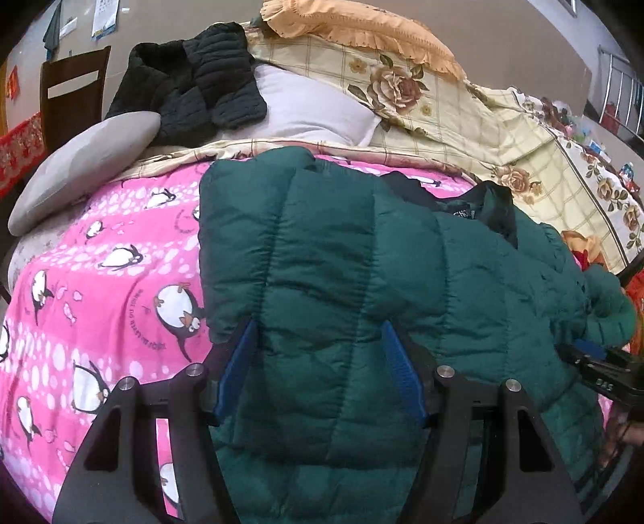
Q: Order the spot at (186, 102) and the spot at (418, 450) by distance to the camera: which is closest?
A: spot at (418, 450)
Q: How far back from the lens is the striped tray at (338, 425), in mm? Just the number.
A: Not in view
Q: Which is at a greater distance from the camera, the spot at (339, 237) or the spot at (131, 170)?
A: spot at (131, 170)
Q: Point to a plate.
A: Can't see any plate
